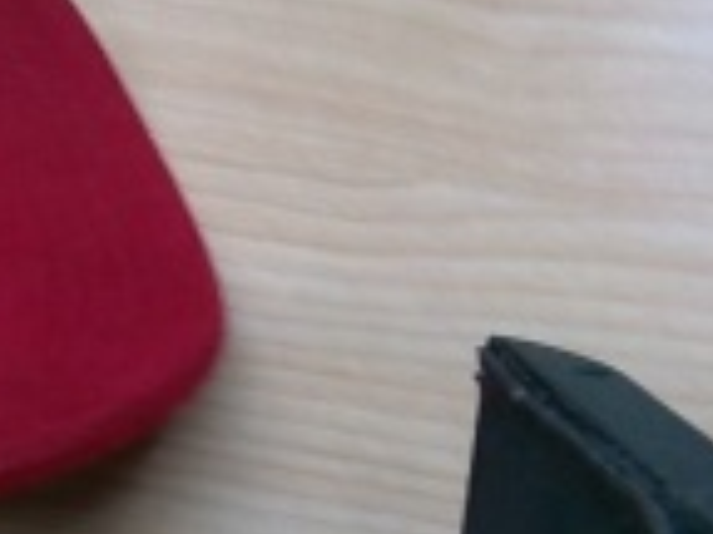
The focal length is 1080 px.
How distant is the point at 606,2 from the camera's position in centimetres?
27.0

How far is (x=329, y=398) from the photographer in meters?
0.18

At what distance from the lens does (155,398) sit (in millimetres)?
161

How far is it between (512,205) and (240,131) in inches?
2.22

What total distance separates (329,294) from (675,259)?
64mm

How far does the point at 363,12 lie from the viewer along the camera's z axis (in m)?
0.26

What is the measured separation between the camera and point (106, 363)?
0.556 ft

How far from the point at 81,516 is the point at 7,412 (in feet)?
0.07

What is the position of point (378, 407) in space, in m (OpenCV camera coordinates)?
(0.003, 0.024, 0.184)

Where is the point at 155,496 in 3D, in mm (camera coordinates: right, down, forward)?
(-32, 37, 167)

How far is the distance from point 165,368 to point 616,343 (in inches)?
3.15

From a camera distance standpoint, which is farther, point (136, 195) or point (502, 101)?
point (502, 101)

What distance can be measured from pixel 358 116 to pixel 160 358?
0.279 ft

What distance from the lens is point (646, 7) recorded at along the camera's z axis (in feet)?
0.89

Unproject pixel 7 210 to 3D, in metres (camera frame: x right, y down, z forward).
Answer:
(-0.064, -0.011, 0.193)

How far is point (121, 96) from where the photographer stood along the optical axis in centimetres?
21.7

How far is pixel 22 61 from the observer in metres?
0.22

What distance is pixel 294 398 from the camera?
0.18m
